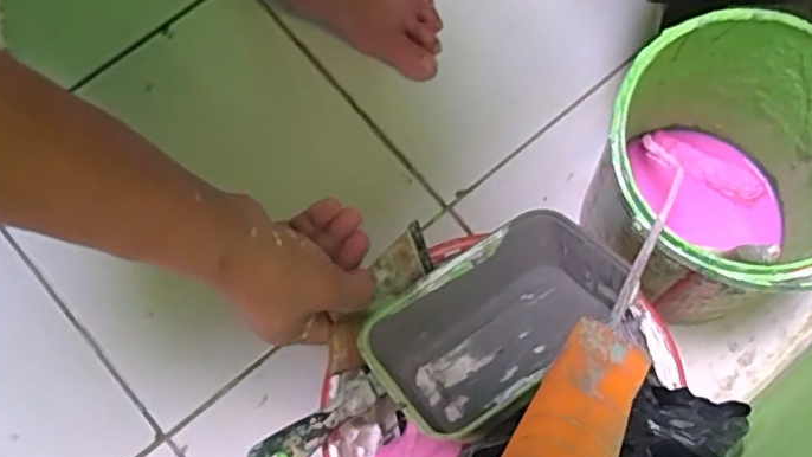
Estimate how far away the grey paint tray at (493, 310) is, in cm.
47.2
